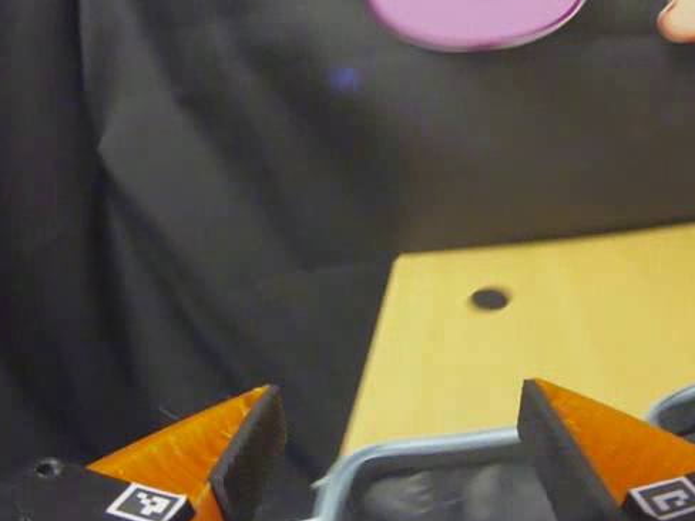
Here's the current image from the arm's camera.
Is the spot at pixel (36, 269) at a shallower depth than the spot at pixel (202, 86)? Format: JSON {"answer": true}
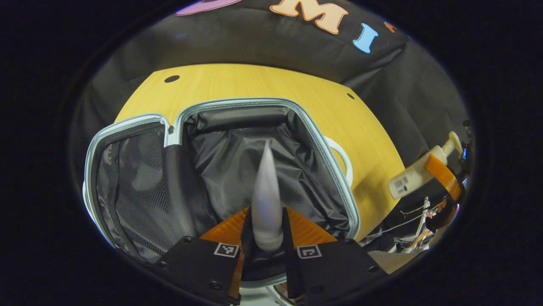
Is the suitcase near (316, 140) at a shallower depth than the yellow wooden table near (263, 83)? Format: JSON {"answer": true}
